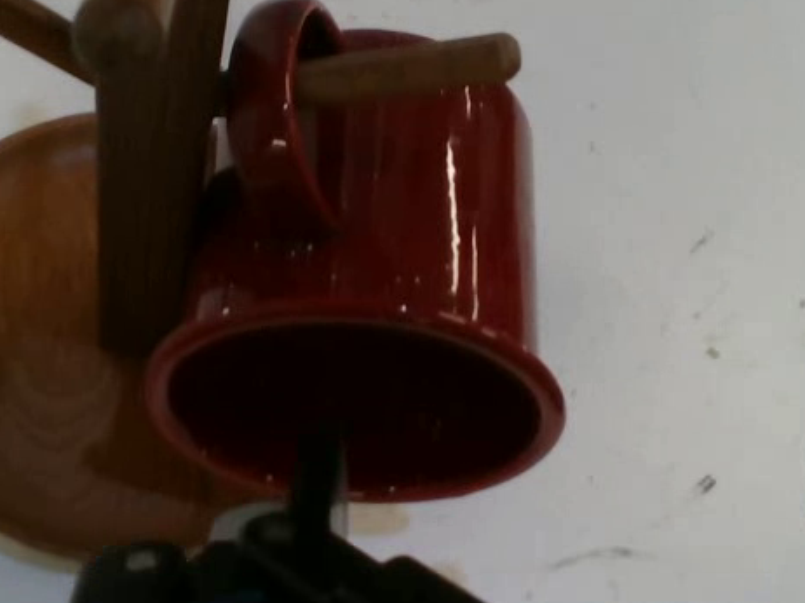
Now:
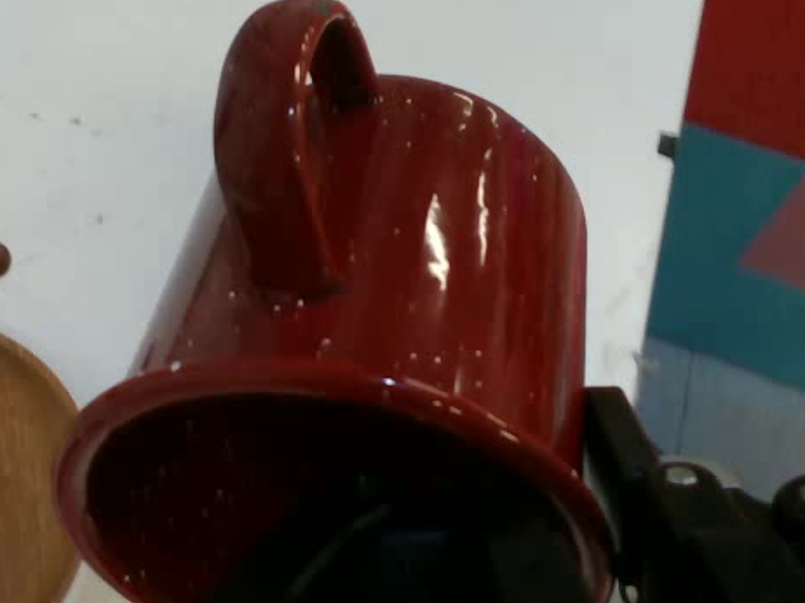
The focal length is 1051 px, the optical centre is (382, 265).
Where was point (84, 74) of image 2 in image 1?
out of view
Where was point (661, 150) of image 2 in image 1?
out of view
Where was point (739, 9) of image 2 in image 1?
out of view
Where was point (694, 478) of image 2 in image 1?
on the gripper
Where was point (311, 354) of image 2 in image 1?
moved
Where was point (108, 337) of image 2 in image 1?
hidden
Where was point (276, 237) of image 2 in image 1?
moved
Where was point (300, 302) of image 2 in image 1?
moved
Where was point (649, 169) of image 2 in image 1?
out of view
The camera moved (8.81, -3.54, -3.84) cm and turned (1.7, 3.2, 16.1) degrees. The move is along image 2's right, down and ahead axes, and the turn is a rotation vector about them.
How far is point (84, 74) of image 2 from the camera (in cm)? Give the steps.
Same point in image 1: out of view, so can't triangulate
Estimated depth ~ 48.9 cm
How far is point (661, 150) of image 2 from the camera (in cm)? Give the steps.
Same point in image 1: out of view, so can't triangulate
Estimated depth ~ 51.1 cm
